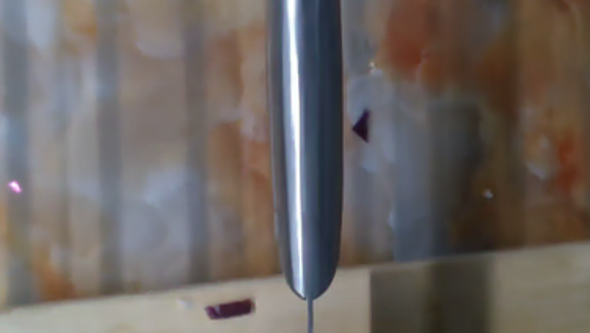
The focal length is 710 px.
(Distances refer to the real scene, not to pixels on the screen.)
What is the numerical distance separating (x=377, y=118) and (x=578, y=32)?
115 millimetres

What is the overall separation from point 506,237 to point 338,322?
3.86 inches

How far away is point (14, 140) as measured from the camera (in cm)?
33.2

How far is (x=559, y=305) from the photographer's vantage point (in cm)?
33.4

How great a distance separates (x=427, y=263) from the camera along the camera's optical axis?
1.085ft

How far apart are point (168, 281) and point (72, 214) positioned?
5.4 cm

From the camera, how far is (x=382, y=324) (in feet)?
1.07

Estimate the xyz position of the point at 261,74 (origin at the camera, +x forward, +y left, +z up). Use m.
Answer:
(0.344, 0.016, 0.044)

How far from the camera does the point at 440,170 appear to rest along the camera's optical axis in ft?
1.15

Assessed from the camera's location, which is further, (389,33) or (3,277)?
(389,33)

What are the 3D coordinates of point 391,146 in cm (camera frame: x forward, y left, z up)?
(34.9, -4.8, 1.0)

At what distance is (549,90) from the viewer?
0.36m

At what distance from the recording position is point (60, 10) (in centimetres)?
33.6

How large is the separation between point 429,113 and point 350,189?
55mm

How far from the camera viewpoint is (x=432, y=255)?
1.143ft

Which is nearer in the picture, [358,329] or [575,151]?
[358,329]

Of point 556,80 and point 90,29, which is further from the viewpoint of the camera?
point 556,80

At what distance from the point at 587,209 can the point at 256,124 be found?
174 millimetres

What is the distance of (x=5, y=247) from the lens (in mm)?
329

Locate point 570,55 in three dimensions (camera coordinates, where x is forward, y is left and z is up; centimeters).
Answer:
(36.0, -14.1, 5.7)

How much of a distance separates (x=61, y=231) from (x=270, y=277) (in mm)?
98
